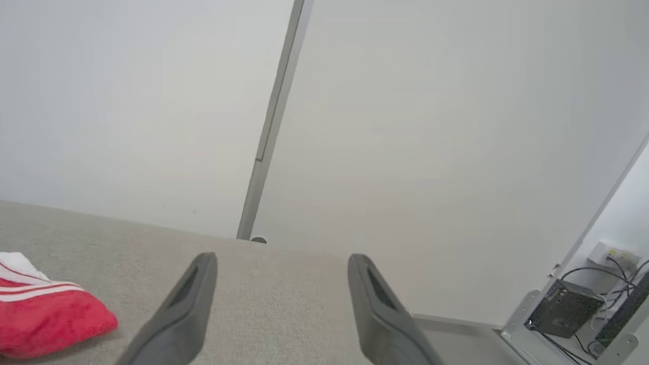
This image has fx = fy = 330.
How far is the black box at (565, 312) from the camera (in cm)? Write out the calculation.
Actual size ≈ 20.3 cm
Opposite edges: (549, 334), (584, 286)
Size in the image = √((584 - 549)² + (334 - 286)²) = 59 px
Depth = focal length × actual size / size in the image = 330 × 20.3 / 59 = 113.5 cm
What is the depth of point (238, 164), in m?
0.67
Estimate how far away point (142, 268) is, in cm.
36.7
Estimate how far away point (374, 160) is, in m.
0.71
